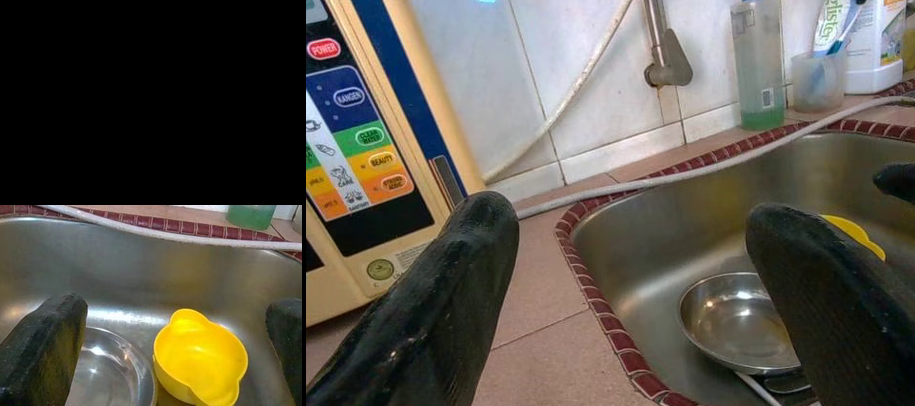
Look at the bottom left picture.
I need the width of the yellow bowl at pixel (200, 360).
10.3 cm
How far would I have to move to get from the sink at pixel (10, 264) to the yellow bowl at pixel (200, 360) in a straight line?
26.1 cm
